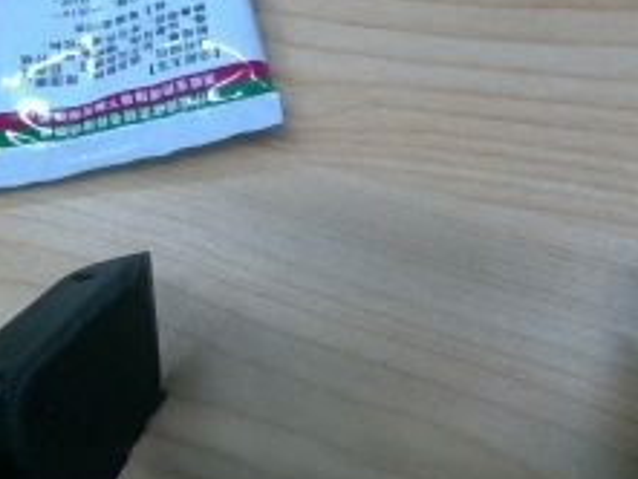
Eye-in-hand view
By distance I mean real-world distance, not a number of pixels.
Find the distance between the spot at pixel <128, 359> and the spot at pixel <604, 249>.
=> 8.2 centimeters
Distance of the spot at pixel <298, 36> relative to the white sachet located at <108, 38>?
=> 3.9 centimeters
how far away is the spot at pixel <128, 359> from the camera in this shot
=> 8.0 centimeters
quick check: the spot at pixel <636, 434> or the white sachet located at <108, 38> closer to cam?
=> the spot at pixel <636, 434>
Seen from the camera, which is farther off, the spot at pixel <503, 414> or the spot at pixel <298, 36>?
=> the spot at pixel <298, 36>
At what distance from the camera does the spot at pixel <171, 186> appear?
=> 12.1 centimeters
